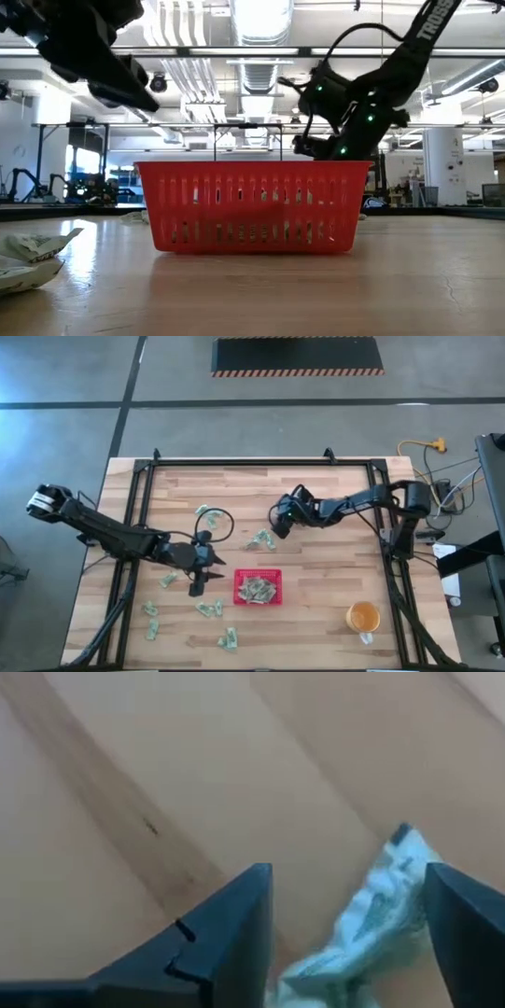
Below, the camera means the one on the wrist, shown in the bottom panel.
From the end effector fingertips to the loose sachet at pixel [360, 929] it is 0.01 metres.
